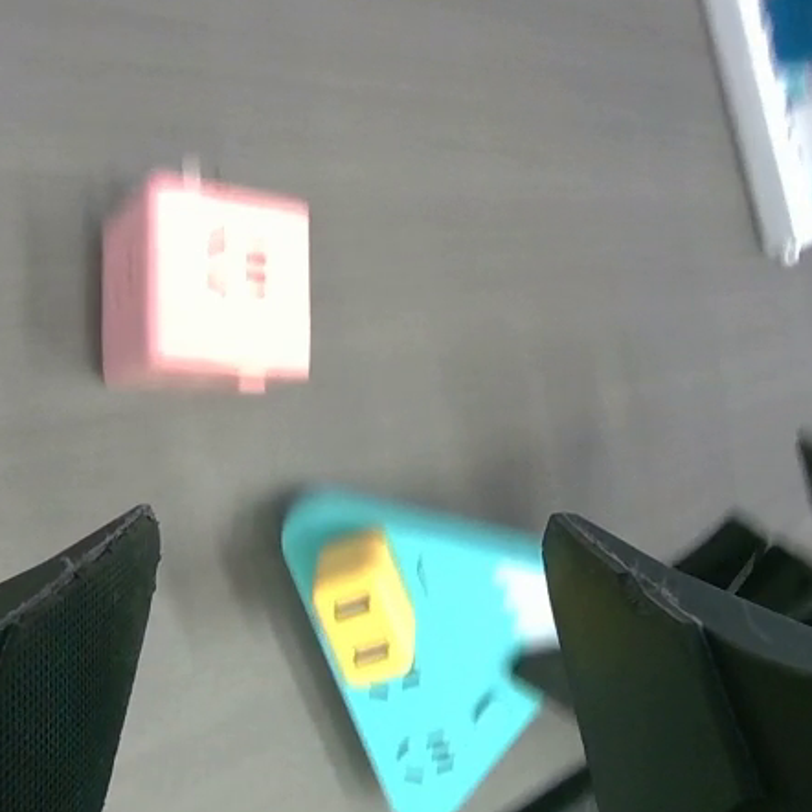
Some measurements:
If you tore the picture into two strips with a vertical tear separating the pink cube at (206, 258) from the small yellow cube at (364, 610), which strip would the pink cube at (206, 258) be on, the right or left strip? Left.
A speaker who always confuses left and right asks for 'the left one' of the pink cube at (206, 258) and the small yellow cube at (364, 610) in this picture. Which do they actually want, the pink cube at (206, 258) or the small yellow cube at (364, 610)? The small yellow cube.
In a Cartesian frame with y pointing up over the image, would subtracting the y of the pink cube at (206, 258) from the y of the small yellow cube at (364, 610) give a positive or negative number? Negative.
